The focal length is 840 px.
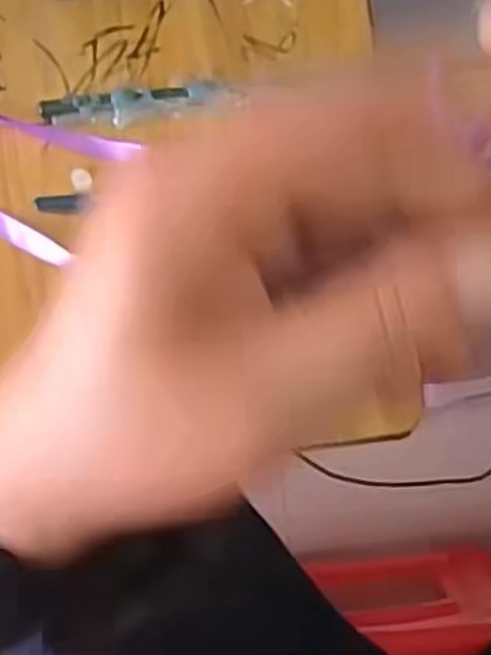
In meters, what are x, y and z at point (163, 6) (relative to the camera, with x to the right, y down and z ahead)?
(-0.037, -0.150, 0.406)

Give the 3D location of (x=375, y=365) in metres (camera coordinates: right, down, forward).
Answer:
(0.026, 0.008, 0.163)

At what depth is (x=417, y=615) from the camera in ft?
2.208

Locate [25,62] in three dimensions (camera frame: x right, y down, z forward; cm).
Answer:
(-10.3, -12.4, 40.9)

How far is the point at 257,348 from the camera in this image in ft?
0.528

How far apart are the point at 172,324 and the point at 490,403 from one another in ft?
3.141

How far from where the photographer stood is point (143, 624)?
47.1 centimetres

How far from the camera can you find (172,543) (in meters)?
0.497

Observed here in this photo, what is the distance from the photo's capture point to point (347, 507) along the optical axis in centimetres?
107.6

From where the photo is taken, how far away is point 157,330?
16.4 cm

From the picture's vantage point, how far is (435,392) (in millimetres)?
1067

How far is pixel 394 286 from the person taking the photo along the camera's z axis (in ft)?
0.528

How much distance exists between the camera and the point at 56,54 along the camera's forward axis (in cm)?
40.7
